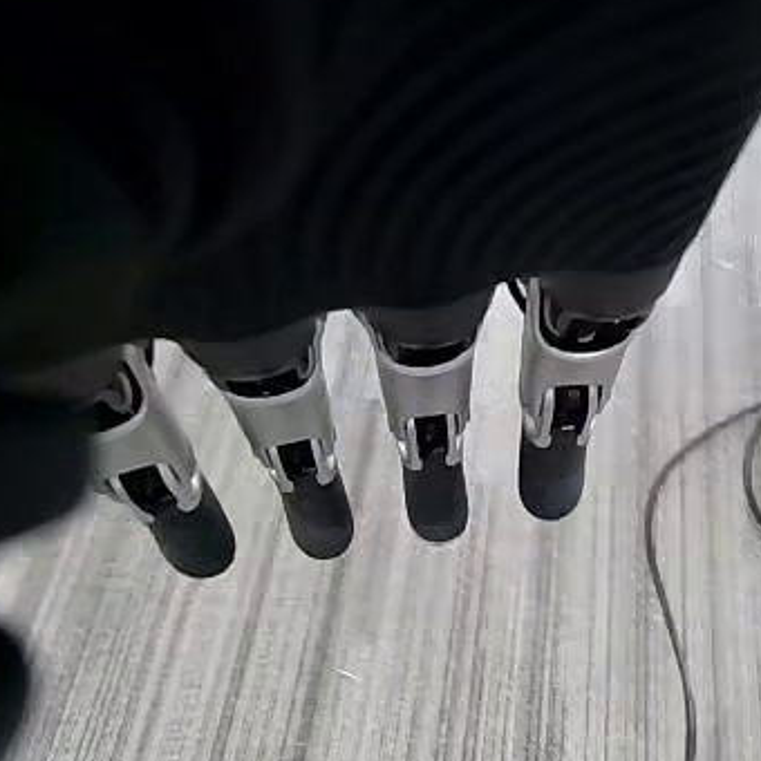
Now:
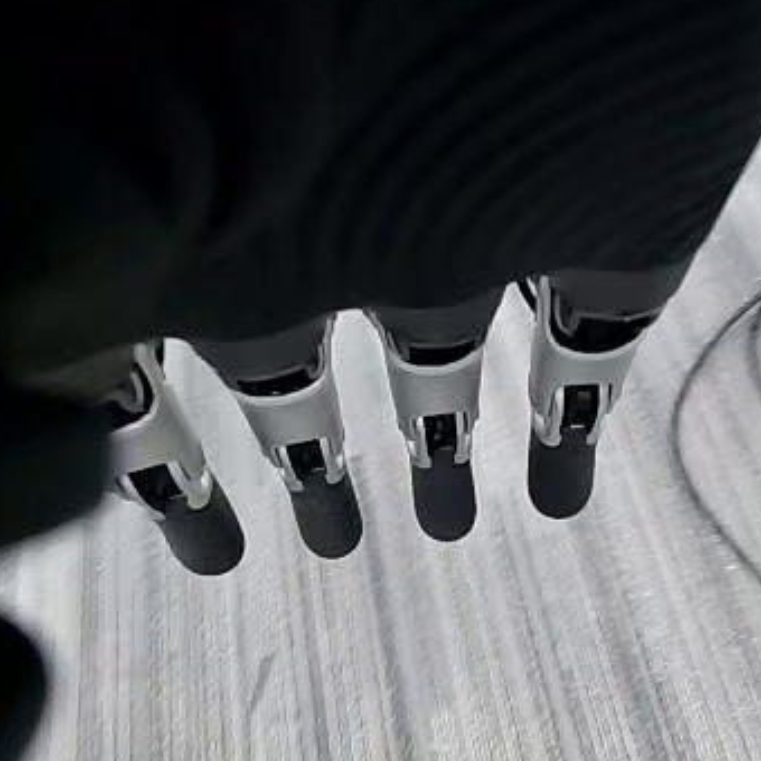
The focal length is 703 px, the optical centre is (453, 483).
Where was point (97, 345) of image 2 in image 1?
on the gripper
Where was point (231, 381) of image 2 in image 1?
on the gripper
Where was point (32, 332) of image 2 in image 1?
on the gripper
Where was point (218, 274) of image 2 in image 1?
on the gripper
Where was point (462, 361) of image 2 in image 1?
on the gripper
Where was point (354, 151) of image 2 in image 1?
on the gripper
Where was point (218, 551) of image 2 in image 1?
on the gripper
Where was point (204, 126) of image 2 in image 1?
on the gripper
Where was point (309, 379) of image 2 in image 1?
on the gripper
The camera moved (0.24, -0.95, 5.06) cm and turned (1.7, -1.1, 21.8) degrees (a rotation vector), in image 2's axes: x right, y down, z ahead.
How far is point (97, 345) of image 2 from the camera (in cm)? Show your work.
In image 1: it moves with the camera, so can't triangulate
Estimated depth ≈ 6.3 cm
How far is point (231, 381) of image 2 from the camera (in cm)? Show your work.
In image 1: it moves with the camera, so can't triangulate
Estimated depth ≈ 11.9 cm
